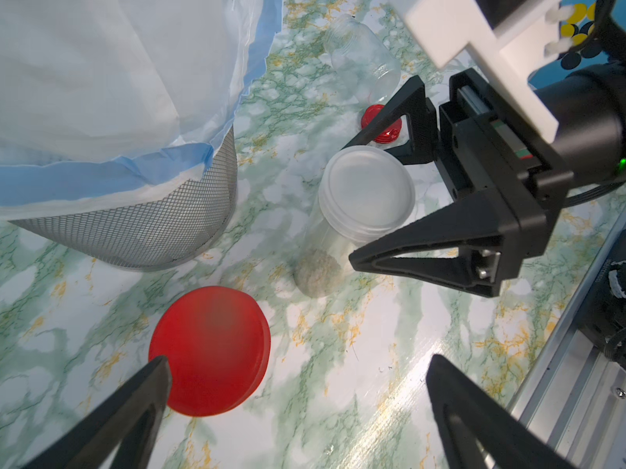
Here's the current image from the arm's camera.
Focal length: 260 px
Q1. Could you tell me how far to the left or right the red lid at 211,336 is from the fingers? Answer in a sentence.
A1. Taken left-right from the claw, the red lid at 211,336 is located 4.9 centimetres left.

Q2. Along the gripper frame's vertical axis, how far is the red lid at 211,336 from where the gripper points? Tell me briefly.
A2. The gripper should go 4.1 centimetres down.

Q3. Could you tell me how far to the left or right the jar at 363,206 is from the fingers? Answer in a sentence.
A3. Taken left-right from the claw, the jar at 363,206 is located 4.1 centimetres right.

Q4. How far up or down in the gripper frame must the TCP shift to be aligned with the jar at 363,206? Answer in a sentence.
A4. In the wrist view, the vertical jog that puts the tool tip in line with the jar at 363,206 is 2.5 centimetres up.

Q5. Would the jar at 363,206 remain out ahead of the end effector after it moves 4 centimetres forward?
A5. Yes.

